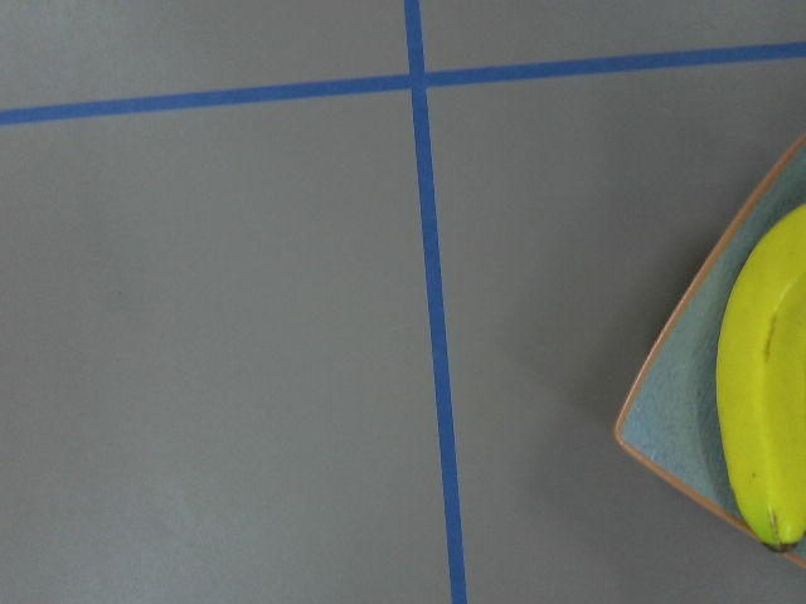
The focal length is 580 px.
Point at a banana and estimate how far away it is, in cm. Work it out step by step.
Location: (762, 334)
Edge pixels: (760, 239), (760, 540)
Span in the image = 540 − 239 = 301 px
Actual span ≈ 16.2 cm
Distance from the camera = focal length × actual span / span in the image = 580 × 16.2 / 301 = 31.2 cm
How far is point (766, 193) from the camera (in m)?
0.323
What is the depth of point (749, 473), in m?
0.313
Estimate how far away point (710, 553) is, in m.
0.389
